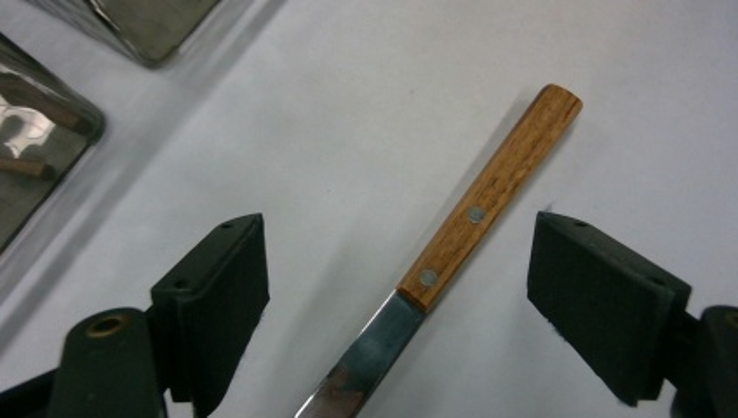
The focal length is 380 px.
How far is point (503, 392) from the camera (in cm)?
12.4
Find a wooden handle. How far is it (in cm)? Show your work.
Pixel: (552, 112)
Opposite edges: (472, 183), (504, 207)
Apparent size = √((504 - 472)² + (207 - 183)²) = 40 px
True size ≈ 1.4 cm
Depth = focal length · true size / apparent size = 380 · 1.4 / 40 = 13.3 cm
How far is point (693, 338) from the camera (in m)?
0.062
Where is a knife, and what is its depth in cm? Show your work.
Pixel: (348, 384)
Opposite edges: (425, 248), (454, 270)
Apparent size = √((454 - 425)² + (270 - 248)²) = 36 px
True size ≈ 1.2 cm
Depth = focal length · true size / apparent size = 380 · 1.2 / 36 = 12.7 cm
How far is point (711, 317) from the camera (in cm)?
6.0
